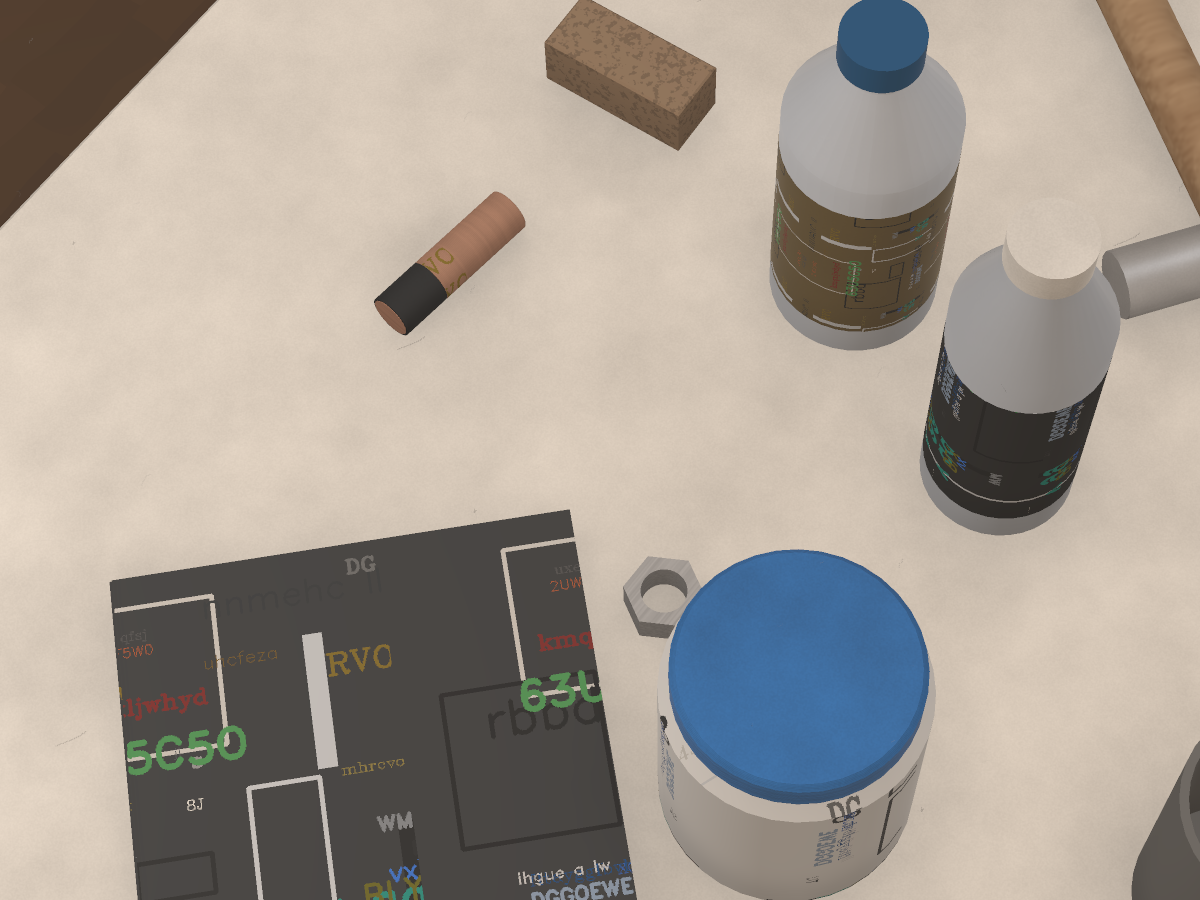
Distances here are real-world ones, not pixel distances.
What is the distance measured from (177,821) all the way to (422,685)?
97 millimetres

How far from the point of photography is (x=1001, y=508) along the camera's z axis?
3.204ft

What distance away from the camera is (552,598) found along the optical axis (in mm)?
975

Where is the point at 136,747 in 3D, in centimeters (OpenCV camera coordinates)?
(-16.3, 10.4, 95.4)

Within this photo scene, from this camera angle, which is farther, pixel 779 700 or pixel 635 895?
pixel 635 895

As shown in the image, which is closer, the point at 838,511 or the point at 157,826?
the point at 157,826

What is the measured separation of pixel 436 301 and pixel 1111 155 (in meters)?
0.272

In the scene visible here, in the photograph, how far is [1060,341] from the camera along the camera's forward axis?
2.894 feet

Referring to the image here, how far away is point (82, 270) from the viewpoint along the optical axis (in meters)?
1.055

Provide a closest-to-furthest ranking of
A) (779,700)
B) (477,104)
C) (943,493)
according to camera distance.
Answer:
(779,700)
(943,493)
(477,104)

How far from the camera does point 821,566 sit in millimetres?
872

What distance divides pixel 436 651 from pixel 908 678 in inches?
7.56

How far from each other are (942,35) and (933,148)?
0.180m

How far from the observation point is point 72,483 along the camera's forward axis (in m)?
1.015

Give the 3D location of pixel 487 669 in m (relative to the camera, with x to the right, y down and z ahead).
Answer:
(-0.040, 0.078, 0.964)

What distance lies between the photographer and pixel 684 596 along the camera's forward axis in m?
0.990

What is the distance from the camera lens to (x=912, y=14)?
2.967 ft
